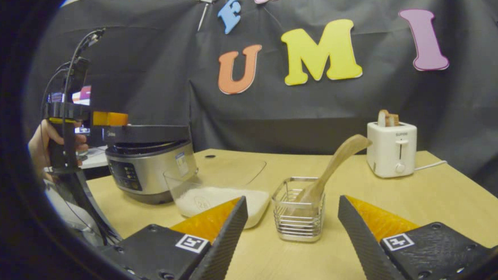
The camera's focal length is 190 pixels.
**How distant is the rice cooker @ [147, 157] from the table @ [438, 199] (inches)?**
27.0 inches or so.

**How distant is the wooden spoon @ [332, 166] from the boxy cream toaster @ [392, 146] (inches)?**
12.0 inches or so.

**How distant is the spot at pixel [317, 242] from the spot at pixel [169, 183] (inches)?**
13.0 inches or so.

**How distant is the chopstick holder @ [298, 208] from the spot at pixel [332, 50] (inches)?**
27.6 inches or so.

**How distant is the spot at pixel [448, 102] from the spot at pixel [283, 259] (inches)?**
30.1 inches or so.

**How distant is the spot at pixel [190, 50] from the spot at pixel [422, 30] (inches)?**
60.7 inches or so.

